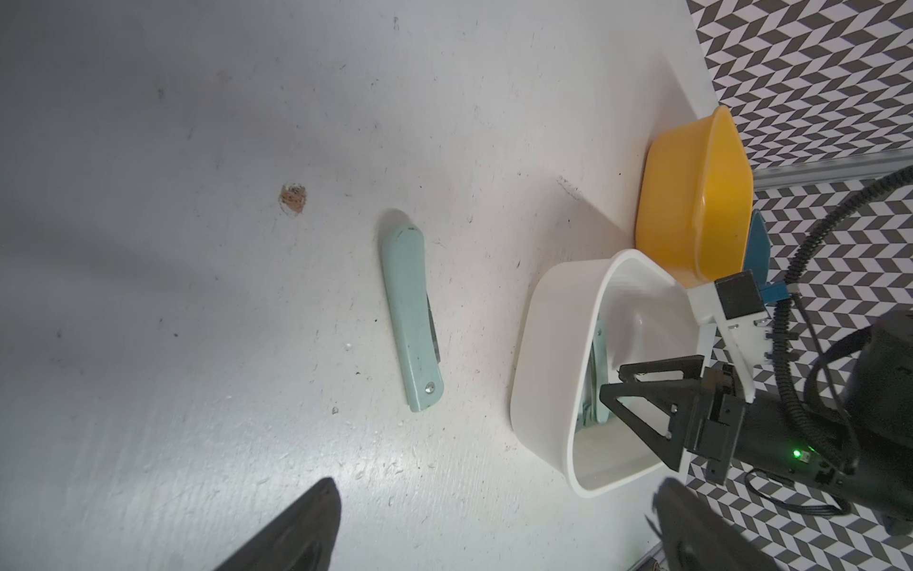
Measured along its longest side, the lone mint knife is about 103 mm.
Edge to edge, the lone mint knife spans 23 mm.
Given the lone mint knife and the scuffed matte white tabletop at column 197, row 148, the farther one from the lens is the lone mint knife.
